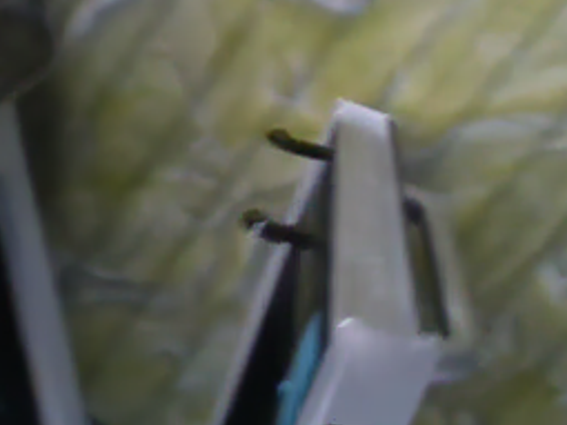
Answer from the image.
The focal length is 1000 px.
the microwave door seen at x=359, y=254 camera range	315 millimeters
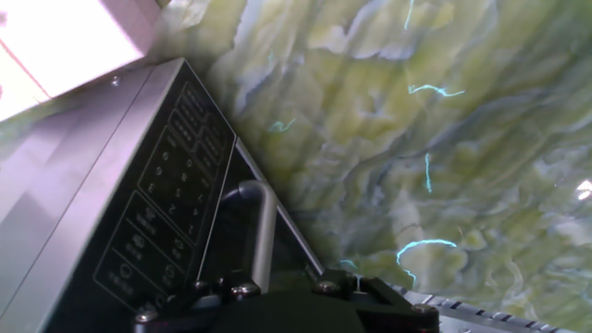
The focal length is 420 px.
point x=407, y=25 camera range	307 millimeters
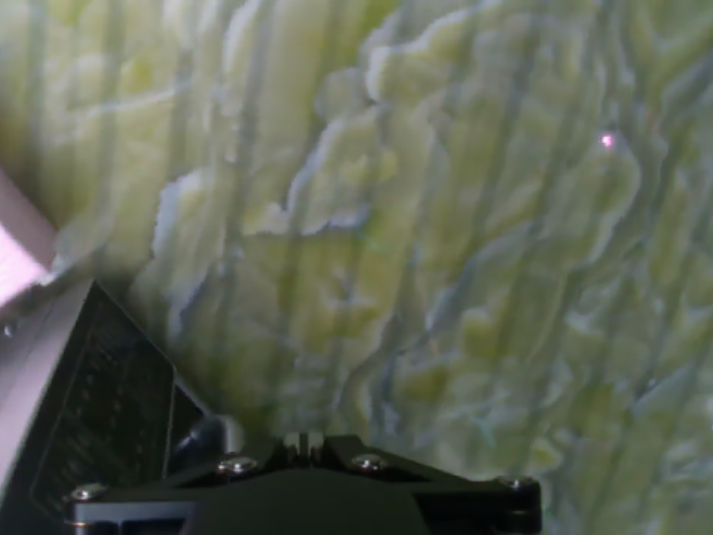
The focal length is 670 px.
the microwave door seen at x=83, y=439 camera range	277 millimeters
